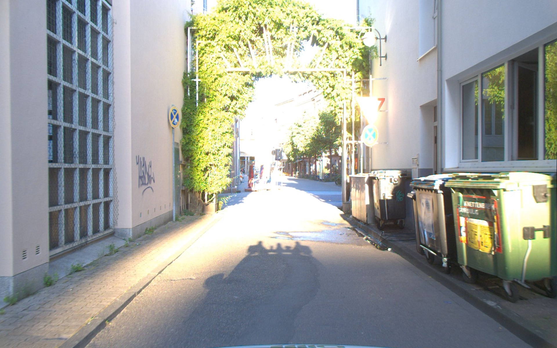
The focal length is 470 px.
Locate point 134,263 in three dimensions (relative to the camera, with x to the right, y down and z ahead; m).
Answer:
(-2.32, 1.37, 7.30)

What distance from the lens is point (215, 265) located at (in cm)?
738

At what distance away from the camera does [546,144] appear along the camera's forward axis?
19.8 ft

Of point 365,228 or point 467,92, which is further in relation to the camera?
point 365,228

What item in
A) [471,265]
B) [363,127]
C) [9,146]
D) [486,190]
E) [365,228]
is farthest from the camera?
[363,127]

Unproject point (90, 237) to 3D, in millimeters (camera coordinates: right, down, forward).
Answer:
(-3313, 1092, 8044)

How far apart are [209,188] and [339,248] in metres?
6.90

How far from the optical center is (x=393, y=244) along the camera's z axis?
30.9ft

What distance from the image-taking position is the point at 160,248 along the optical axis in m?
8.75

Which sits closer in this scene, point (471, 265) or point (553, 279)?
point (553, 279)

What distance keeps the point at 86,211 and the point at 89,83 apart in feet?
8.68

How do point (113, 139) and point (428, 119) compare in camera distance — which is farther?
point (428, 119)

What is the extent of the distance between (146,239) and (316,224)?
5.18 meters

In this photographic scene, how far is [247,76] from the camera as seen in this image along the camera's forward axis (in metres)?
15.9

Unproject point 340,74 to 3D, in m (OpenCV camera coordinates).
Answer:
(1.94, -3.12, 15.79)

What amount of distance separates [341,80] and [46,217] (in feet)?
38.2

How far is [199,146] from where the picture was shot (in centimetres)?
1508

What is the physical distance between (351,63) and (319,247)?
26.4 ft

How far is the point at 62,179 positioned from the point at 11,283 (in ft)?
7.55

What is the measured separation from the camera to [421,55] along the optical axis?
10.5m

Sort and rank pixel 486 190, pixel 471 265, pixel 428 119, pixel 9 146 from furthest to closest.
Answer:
pixel 428 119 > pixel 471 265 > pixel 486 190 > pixel 9 146

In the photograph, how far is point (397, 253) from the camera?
8.85 m

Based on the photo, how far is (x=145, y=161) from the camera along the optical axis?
10.4 metres
